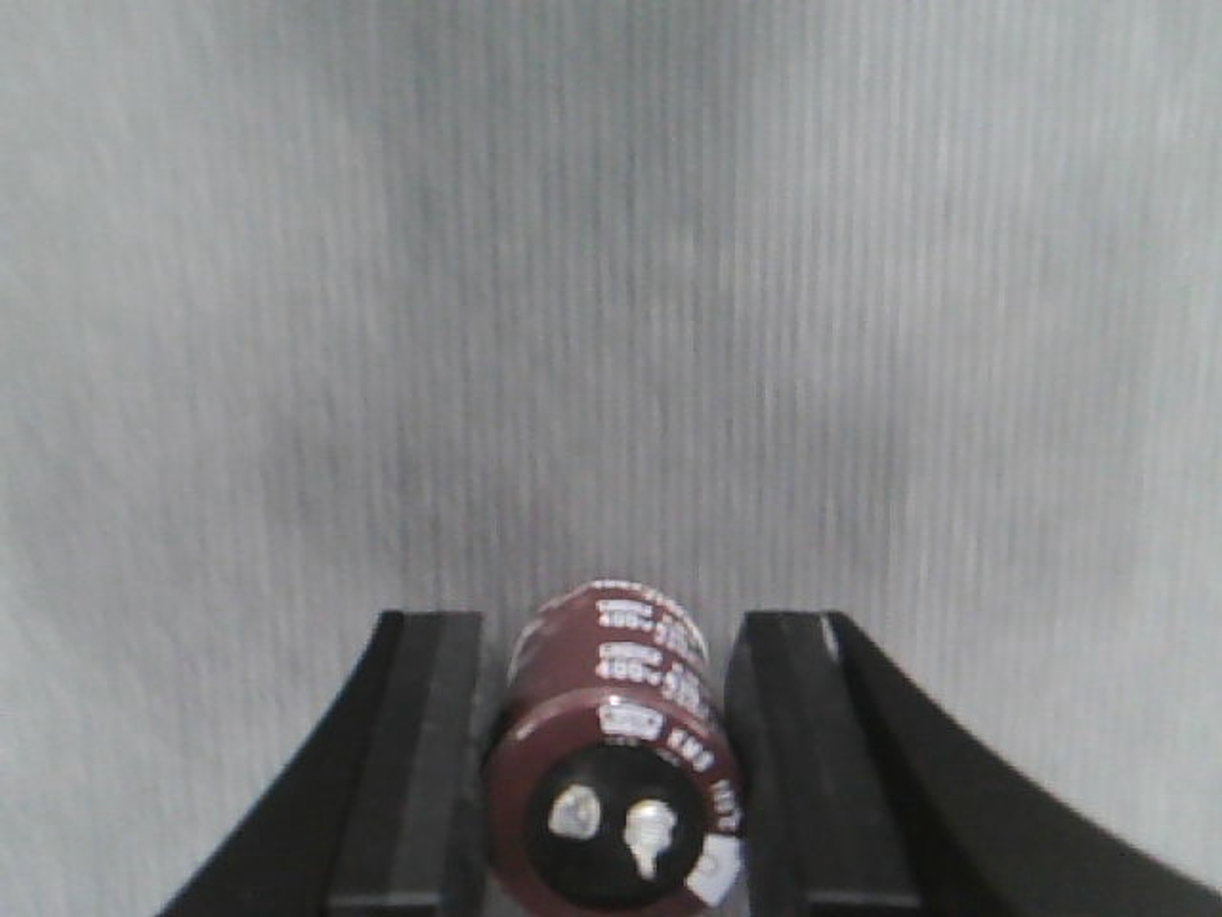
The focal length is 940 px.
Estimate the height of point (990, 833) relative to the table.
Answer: approximately 6.6 cm
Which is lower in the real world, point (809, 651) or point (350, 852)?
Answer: point (809, 651)
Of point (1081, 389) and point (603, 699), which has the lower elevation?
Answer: point (1081, 389)
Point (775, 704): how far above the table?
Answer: approximately 3.8 cm
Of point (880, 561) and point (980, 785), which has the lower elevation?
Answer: point (880, 561)
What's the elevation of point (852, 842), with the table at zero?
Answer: approximately 5.8 cm
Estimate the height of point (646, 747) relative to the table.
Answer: approximately 3.8 cm
